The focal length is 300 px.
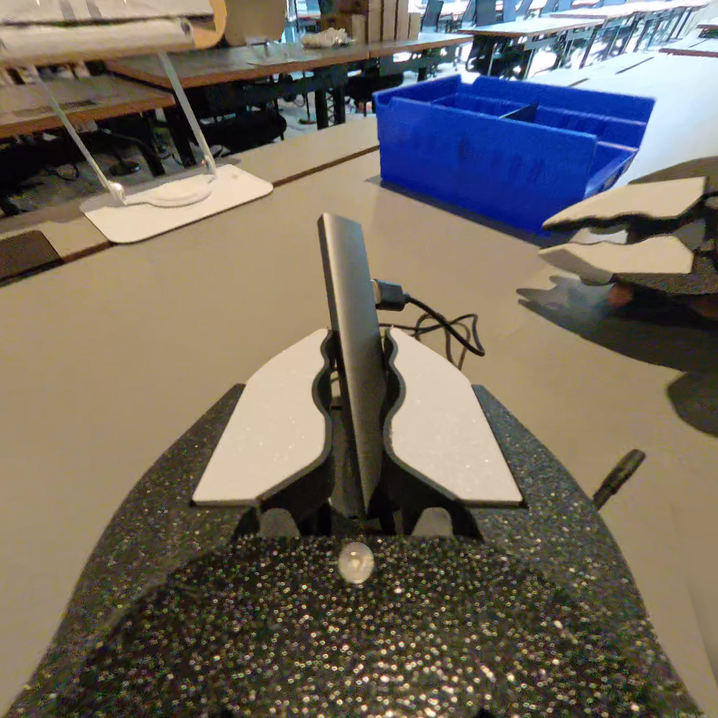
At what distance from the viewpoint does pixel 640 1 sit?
467.8cm

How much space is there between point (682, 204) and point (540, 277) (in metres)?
0.11

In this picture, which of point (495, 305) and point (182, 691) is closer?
point (182, 691)

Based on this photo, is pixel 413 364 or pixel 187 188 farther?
pixel 187 188

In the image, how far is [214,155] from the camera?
2064 mm

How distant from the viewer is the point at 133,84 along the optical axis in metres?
1.37

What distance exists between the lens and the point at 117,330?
0.26 meters

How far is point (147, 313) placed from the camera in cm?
27.7

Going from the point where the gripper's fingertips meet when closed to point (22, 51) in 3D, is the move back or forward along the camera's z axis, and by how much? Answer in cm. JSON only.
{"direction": "forward", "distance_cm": 14.9}

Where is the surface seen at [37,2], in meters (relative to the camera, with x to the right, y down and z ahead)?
(-0.316, -0.350, 0.296)

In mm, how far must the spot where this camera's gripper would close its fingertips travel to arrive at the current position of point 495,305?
192

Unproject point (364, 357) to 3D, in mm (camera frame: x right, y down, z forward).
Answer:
(2, -1, 123)

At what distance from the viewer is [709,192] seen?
0.660ft

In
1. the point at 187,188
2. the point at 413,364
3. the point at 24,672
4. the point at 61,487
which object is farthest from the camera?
the point at 187,188

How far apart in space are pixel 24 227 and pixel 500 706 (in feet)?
1.96

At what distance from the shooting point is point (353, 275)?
13.2cm

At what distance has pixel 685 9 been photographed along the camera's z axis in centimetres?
432.6

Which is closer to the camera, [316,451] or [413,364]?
[316,451]

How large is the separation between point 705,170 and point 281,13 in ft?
6.96

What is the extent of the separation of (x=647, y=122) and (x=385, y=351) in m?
0.53

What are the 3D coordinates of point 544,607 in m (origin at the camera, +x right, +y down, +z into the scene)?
(0.028, 0.038, 0.045)

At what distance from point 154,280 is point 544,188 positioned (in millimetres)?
426

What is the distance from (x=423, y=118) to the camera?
1.213 feet

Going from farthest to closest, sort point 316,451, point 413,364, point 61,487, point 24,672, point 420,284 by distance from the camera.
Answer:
point 420,284, point 61,487, point 24,672, point 413,364, point 316,451

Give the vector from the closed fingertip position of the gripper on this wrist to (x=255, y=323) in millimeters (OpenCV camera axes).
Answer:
(-92, -22, 124)

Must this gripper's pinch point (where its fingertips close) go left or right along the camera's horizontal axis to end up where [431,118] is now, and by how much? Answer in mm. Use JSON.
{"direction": "right", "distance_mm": 88}

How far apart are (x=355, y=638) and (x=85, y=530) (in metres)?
0.20
